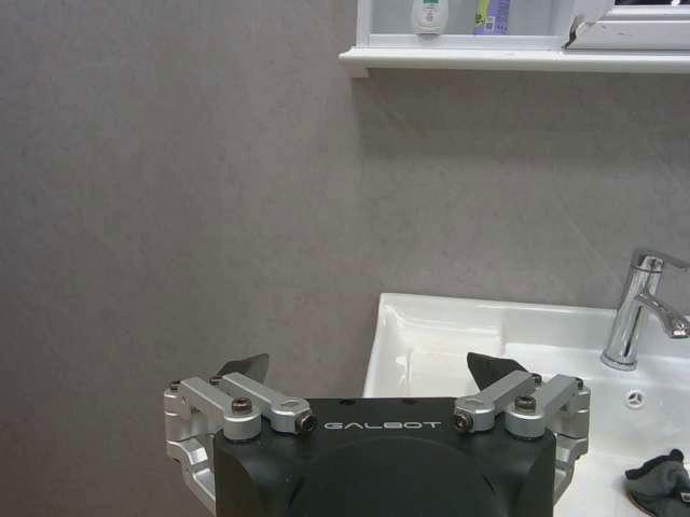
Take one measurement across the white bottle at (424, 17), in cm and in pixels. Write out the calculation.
Real size: about 4.8 cm
Edge pixels: (412, 17), (447, 17)
Apparent size = 447 - 412 = 35 px
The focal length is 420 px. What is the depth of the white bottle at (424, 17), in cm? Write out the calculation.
Depth = focal length * real size / apparent size = 420 * 4.8 / 35 = 57.6 cm
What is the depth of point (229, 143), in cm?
73.1
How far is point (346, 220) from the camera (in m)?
0.745
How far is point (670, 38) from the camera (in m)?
0.520
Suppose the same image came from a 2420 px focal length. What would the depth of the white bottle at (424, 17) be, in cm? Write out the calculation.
Depth = focal length * real size / apparent size = 2420 * 4.8 / 35 = 331.9 cm
